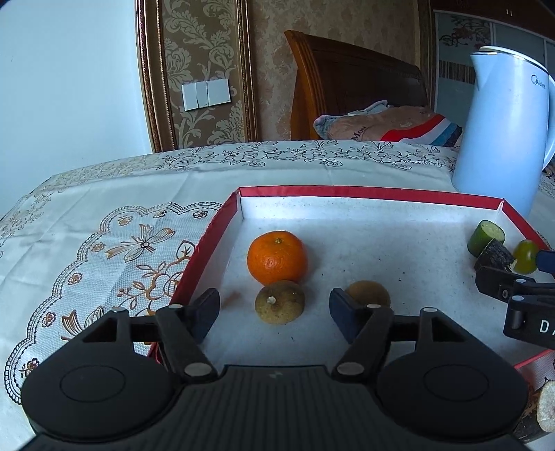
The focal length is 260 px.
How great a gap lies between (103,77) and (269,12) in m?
0.712

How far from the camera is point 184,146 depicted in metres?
0.796

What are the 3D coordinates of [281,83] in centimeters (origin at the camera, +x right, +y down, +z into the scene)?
(3.2, -64.5, 101.0)

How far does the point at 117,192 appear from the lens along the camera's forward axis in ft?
1.164

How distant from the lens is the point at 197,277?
16.9cm

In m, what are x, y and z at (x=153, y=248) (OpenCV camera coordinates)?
(-0.120, 0.017, 0.237)

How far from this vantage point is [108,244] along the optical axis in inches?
9.71

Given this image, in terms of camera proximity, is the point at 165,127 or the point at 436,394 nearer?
the point at 436,394

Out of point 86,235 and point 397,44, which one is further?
point 397,44

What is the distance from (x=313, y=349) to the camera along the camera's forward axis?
0.475 feet

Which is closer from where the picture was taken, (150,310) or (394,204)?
(150,310)

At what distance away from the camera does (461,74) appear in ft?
7.256

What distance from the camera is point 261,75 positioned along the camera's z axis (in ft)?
3.026

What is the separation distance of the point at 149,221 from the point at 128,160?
1.030 feet

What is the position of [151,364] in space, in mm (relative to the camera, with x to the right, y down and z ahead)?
(-33, 36, 57)

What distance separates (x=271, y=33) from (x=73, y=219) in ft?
3.355

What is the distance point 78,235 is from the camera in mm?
259

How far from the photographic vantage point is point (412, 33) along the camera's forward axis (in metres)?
1.668

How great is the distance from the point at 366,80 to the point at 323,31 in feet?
1.260

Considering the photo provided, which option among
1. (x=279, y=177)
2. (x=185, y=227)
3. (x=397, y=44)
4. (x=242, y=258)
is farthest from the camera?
(x=397, y=44)

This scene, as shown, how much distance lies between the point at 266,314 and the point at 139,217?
0.732 feet

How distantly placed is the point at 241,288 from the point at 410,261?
0.467ft

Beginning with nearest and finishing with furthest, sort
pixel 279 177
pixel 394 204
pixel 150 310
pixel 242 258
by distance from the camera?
pixel 150 310 < pixel 242 258 < pixel 394 204 < pixel 279 177
